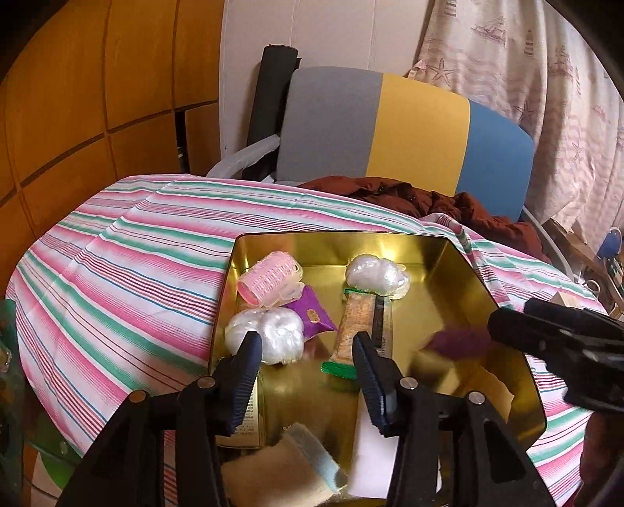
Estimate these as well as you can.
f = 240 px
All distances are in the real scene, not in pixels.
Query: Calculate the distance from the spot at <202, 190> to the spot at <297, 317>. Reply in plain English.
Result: It comes to 0.41 m.
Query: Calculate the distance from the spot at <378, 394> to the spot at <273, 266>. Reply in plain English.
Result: It comes to 0.19 m.
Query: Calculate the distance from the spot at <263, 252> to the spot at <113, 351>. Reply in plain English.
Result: It comes to 0.21 m.
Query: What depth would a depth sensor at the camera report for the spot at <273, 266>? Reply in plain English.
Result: Around 0.25 m.
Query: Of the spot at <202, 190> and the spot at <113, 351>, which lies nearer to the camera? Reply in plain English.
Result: It looks like the spot at <113, 351> is nearer.
